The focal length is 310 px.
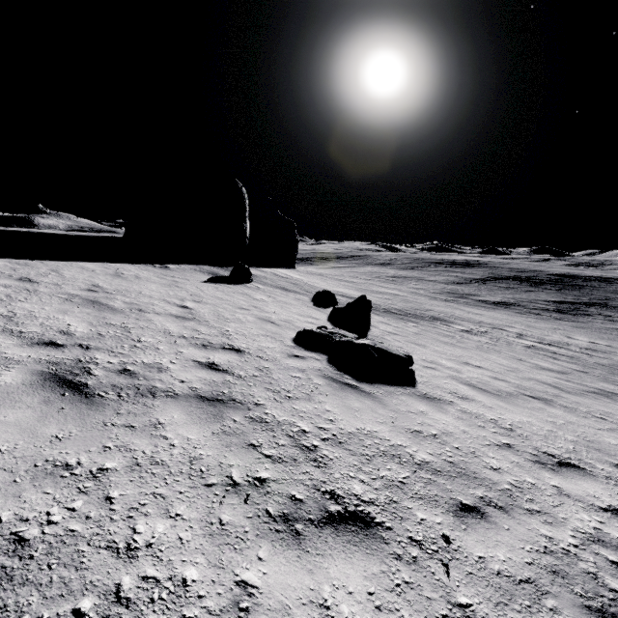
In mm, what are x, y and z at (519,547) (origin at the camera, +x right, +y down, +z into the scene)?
(1926, 2181, 2820)

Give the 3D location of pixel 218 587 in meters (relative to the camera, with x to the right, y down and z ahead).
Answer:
(-0.57, 1.75, 1.94)

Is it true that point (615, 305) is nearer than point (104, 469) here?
No

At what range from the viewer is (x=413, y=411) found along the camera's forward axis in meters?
5.30

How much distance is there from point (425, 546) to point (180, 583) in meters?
1.93

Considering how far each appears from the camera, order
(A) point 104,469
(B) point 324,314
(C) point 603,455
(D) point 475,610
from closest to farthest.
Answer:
1. (D) point 475,610
2. (A) point 104,469
3. (C) point 603,455
4. (B) point 324,314

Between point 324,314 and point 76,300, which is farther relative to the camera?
point 324,314

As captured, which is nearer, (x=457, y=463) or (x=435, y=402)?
(x=457, y=463)

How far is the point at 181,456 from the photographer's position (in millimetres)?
2973

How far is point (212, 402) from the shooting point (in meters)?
4.07

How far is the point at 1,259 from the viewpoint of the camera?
30.2 feet

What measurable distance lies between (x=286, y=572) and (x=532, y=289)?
162 feet

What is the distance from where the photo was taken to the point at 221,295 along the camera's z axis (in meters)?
11.4

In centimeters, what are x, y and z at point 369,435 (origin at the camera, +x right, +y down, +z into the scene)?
(81, 170, 414)

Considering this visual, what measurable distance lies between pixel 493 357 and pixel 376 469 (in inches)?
451

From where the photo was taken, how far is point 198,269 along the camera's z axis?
16.7 metres

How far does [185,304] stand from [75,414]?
237 inches

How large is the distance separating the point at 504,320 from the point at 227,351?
25.0 meters

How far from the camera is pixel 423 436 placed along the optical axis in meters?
4.47

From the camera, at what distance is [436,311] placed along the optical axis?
23953mm

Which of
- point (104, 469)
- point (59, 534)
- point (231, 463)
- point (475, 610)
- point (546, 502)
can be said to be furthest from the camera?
point (546, 502)

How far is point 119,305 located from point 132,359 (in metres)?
3.35

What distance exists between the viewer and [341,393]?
5297mm
